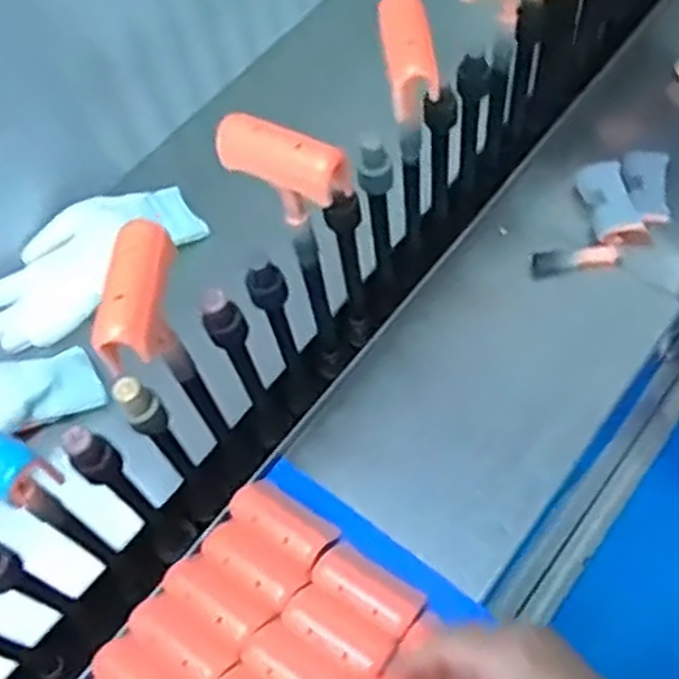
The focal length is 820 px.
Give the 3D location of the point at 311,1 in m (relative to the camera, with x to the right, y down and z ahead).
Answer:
(-0.028, -0.368, 0.897)

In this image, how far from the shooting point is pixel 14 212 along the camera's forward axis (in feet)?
2.471

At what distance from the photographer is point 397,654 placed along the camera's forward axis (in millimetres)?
539

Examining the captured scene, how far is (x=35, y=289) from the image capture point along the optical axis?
29.56 inches

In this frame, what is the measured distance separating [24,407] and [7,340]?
0.098 meters

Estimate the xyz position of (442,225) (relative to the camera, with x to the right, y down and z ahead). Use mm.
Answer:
(91, -98, 703)

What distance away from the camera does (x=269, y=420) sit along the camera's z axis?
64.4 cm

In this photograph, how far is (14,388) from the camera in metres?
0.655

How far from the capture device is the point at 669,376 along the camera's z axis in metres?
1.502

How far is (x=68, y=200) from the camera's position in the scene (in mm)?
788

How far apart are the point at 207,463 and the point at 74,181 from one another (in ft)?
1.082

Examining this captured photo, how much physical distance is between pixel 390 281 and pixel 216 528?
9.68 inches

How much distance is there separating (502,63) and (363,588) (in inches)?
16.23

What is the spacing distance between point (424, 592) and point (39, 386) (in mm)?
340

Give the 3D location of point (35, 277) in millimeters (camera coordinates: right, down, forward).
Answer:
(-270, -55, 757)

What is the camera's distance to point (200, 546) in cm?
59.3

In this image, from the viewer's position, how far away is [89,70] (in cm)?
73.5
